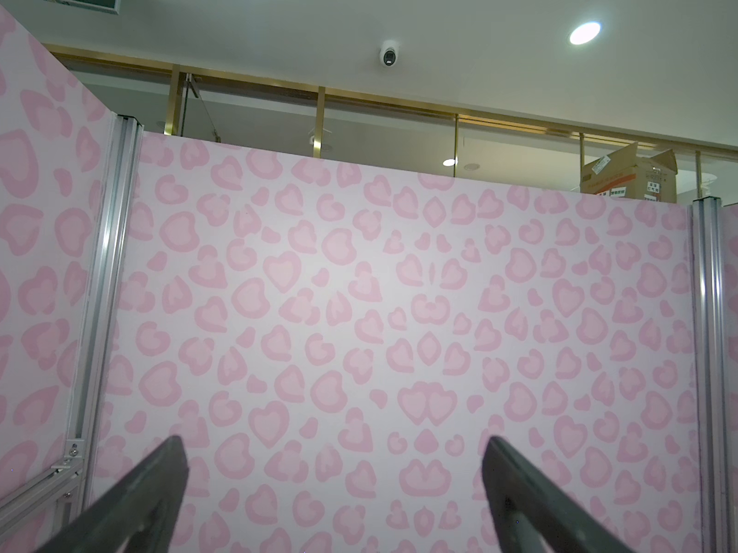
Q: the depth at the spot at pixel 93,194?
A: 45.7 cm.
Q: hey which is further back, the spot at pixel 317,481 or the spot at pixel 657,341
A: The more distant is the spot at pixel 657,341.
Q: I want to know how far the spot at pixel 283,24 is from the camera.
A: Maybe 164.1 cm.
